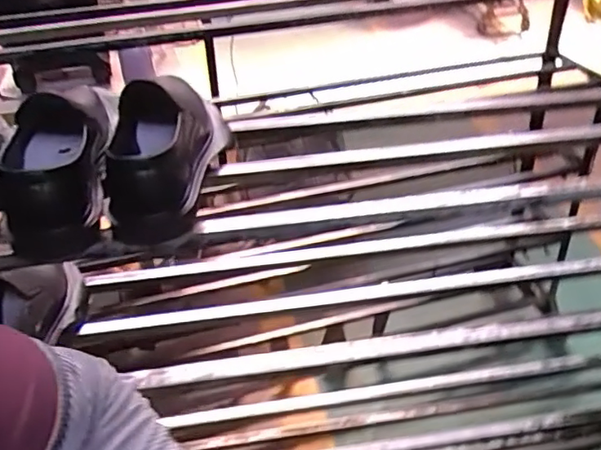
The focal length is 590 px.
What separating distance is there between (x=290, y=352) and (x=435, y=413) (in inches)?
20.37

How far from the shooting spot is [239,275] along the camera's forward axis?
89.4cm

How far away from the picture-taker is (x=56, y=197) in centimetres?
54.2

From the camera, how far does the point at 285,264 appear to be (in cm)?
94.0

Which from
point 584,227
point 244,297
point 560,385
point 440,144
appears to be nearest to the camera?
point 440,144

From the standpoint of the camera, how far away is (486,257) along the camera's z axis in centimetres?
102.5

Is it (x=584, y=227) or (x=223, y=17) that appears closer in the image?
(x=584, y=227)

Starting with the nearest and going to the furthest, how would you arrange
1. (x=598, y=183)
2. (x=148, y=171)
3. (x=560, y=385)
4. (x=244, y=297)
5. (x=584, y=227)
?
(x=148, y=171) → (x=598, y=183) → (x=244, y=297) → (x=584, y=227) → (x=560, y=385)

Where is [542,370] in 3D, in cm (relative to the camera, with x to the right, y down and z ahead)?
(42.3, 25.5, 102.4)

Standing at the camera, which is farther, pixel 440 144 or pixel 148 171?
pixel 440 144

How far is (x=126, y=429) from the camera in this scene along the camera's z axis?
1.271 feet

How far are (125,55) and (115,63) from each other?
65 mm

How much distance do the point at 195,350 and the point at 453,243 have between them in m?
0.453

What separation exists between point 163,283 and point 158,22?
51.4 cm

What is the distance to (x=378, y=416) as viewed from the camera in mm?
1204

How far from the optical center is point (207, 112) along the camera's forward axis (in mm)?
734

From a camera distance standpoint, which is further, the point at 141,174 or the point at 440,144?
the point at 440,144

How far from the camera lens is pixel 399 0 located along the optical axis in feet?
3.987

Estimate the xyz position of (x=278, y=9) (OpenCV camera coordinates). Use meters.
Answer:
(-0.042, -0.419, 1.142)

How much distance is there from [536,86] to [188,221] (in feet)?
3.835

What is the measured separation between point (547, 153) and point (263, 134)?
1.210 feet

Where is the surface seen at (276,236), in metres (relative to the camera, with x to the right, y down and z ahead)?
(-0.026, 0.013, 0.626)

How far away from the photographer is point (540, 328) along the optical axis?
31.21 inches
